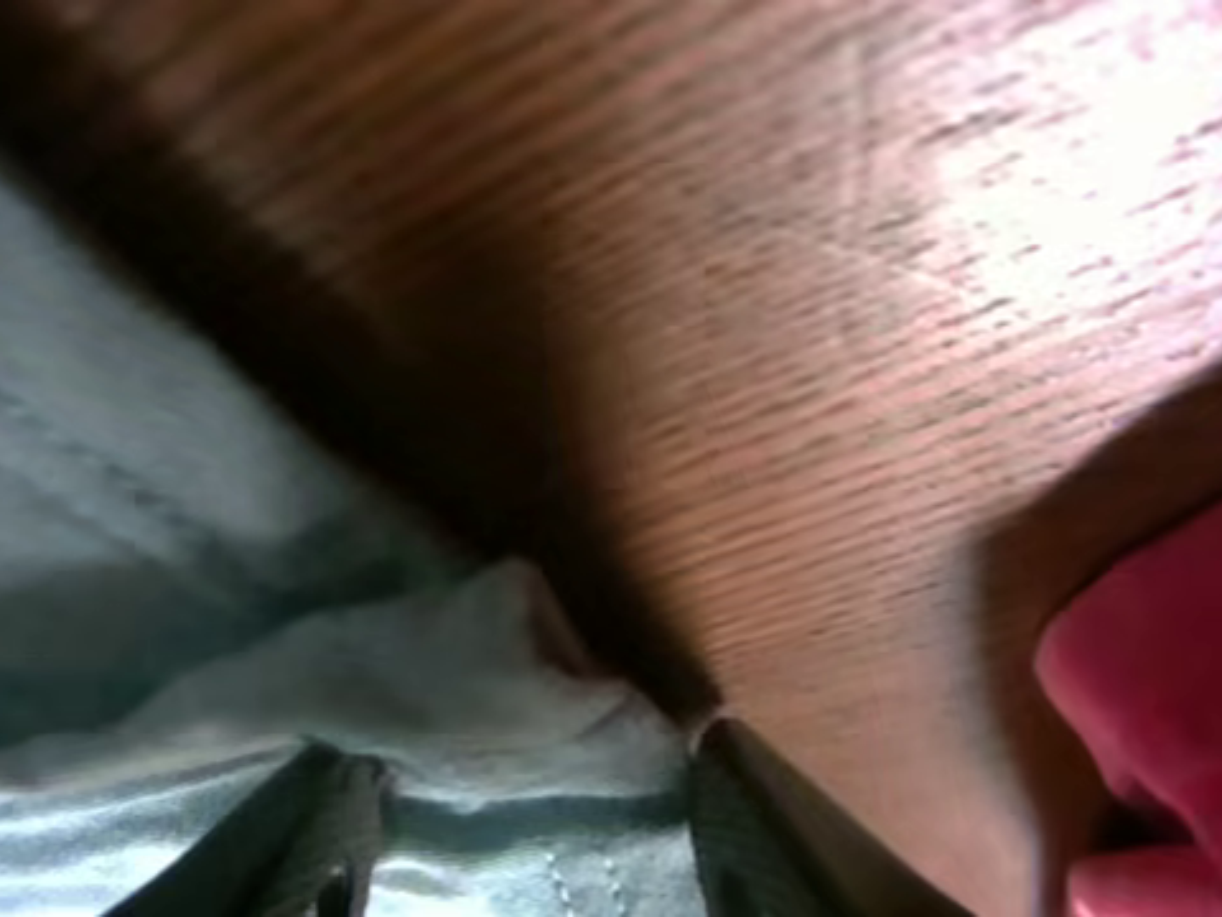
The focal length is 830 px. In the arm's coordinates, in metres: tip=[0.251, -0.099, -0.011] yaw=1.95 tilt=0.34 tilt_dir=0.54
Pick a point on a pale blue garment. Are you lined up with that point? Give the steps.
Pale blue garment: at (80, 597)
Going straight down, the gripper lands at: (533, 759)
Gap right in the picture: about -0.041 m
Gap up in the picture: about 0.030 m
Picture right, in the arm's axes = (cos(yaw), sin(yaw)) = (cos(1.95), sin(1.95)) = (-0.370, 0.929)
Picture up, in the arm's axes = (-sin(yaw), cos(yaw)) = (-0.929, -0.370)
Move = gap right * picture right + gap up * picture up = -0.041 * (-0.370, 0.929) + 0.030 * (-0.929, -0.370) = (-0.013, -0.049) m
Goal = tip + move = (0.251, -0.099) + (-0.013, -0.049) = (0.238, -0.148) m
Length of the move = sqrt((-0.013)^2 + (-0.049)^2) = 0.051 m
Lined up (within 0.02 m)? 0.051 >= 0.02, so no
